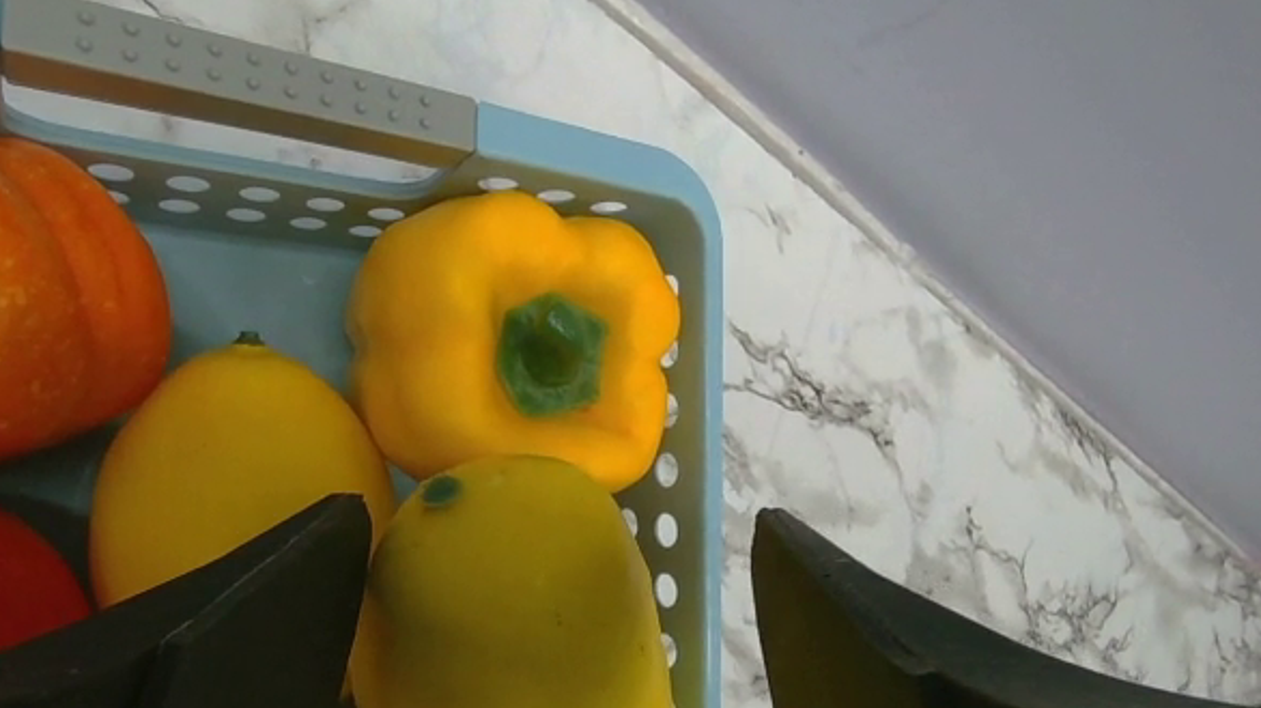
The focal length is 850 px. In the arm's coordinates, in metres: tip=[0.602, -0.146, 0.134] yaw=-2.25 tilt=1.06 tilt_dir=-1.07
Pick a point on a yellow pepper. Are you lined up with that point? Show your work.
Yellow pepper: pixel (508, 326)
Spot straight below the gripper: (552, 529)
Offset right in the picture: about 0.006 m (measured in the arm's xy plane; from this camera angle, the point appears left of the landing spot)
Offset up in the picture: about 0.041 m
Picture right, in the arm's axes = (cos(yaw), sin(yaw)) = (cos(-2.25), sin(-2.25)) = (-0.628, -0.778)
Picture up, in the arm's axes = (-sin(yaw), cos(yaw)) = (0.778, -0.628)
Move = offset right * picture right + offset up * picture up = 0.006 * (-0.628, -0.778) + 0.041 * (0.778, -0.628) = (0.028, -0.030) m
Goal = tip + move = (0.602, -0.146) + (0.028, -0.030) = (0.630, -0.176) m
Distance to move = sqrt(0.028^2 + (-0.030)^2) = 0.041 m
Lined up (within 0.02 m)? 0.041 >= 0.02, so no
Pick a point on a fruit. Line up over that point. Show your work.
Fruit: pixel (508, 676)
Spot straight below the gripper: (552, 529)
Offset right in the picture: about -0.016 m
Offset up in the picture: about -0.022 m
Picture right, in the arm's axes = (cos(yaw), sin(yaw)) = (cos(-2.25), sin(-2.25)) = (-0.628, -0.778)
Picture up, in the arm's axes = (-sin(yaw), cos(yaw)) = (0.778, -0.628)
Move = offset right * picture right + offset up * picture up = -0.016 * (-0.628, -0.778) + (-0.022) * (0.778, -0.628) = (-0.007, 0.026) m
Goal = tip + move = (0.602, -0.146) + (-0.007, 0.026) = (0.595, -0.120) m
Distance to move = sqrt((-0.007)^2 + 0.026^2) = 0.027 m
Lined up already (within 0.02 m)? 0.027 >= 0.02, so no
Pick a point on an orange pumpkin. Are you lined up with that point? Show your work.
Orange pumpkin: pixel (31, 295)
Spot straight below the gripper: (552, 529)
Offset right in the picture: about -0.079 m
Offset up in the picture: about 0.038 m
Picture right, in the arm's axes = (cos(yaw), sin(yaw)) = (cos(-2.25), sin(-2.25)) = (-0.628, -0.778)
Picture up, in the arm's axes = (-sin(yaw), cos(yaw)) = (0.778, -0.628)
Move = offset right * picture right + offset up * picture up = -0.079 * (-0.628, -0.778) + 0.038 * (0.778, -0.628) = (0.079, 0.038) m
Goal = tip + move = (0.602, -0.146) + (0.079, 0.038) = (0.681, -0.108) m
Distance to move = sqrt(0.079^2 + 0.038^2) = 0.088 m
Lined up (within 0.02 m)? 0.088 >= 0.02, so no
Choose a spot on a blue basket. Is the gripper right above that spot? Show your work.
Blue basket: pixel (261, 242)
Spot straight below the gripper: (552, 529)
Offset right in the picture: about -0.029 m
Offset up in the picture: about 0.071 m
Picture right, in the arm's axes = (cos(yaw), sin(yaw)) = (cos(-2.25), sin(-2.25)) = (-0.628, -0.778)
Picture up, in the arm's axes = (-sin(yaw), cos(yaw)) = (0.778, -0.628)
Move = offset right * picture right + offset up * picture up = -0.029 * (-0.628, -0.778) + 0.071 * (0.778, -0.628) = (0.073, -0.022) m
Goal = tip + move = (0.602, -0.146) + (0.073, -0.022) = (0.675, -0.168) m
Distance to move = sqrt(0.073^2 + (-0.022)^2) = 0.076 m
Lined up (within 0.02 m)? 0.076 >= 0.02, so no
